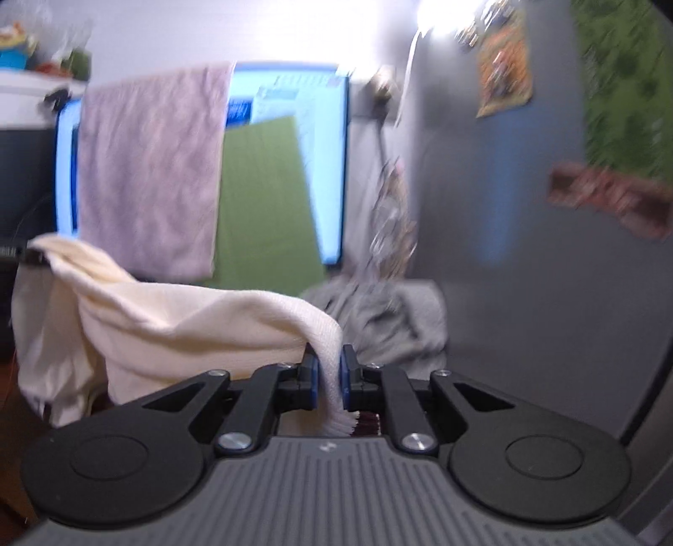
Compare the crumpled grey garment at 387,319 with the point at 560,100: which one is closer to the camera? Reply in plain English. The point at 560,100 is closer to the camera.
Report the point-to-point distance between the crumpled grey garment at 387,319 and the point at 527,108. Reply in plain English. Close to 30.0 centimetres.
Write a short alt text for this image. A robot gripper grasping a cream cloth in a cluttered room.
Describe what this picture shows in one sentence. A black gripper holds a cream-colored cloth in front of a lit screen partly covered by a greyish-pink towel and a green sheet, with a crumpled grey cloth and a large grey surface to the right.
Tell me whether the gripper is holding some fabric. Yes, it is.
